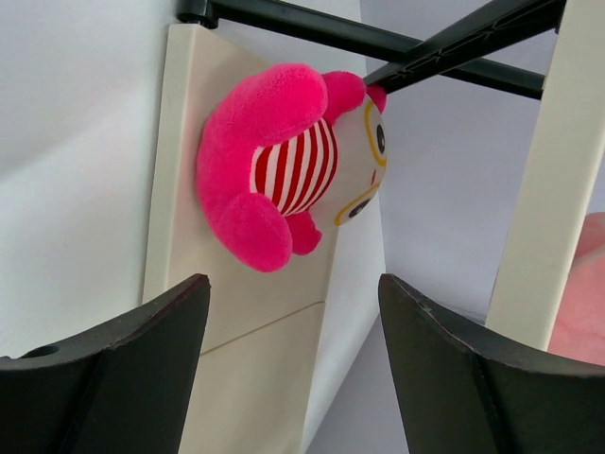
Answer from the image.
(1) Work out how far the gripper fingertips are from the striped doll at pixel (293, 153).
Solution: 9.8 cm.
